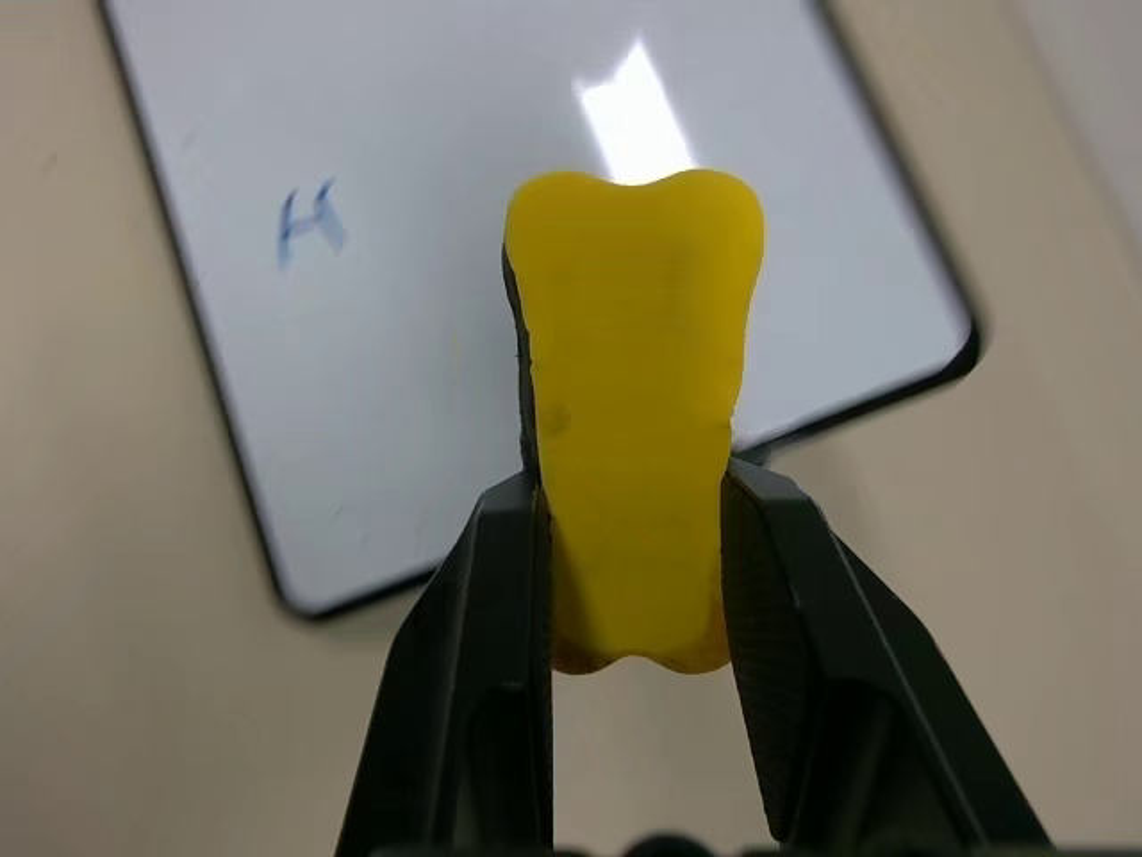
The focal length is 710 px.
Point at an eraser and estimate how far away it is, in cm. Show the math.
Location: (634, 411)
Opposite edges: (635, 186), (635, 656)
Size in the image = 656 − 186 = 470 px
Actual size ≈ 6.1 cm
Distance from the camera = focal length × actual size / size in the image = 710 × 6.1 / 470 = 9.2 cm
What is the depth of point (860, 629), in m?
0.065
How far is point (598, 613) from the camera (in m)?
0.088
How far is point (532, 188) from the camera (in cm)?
9.6
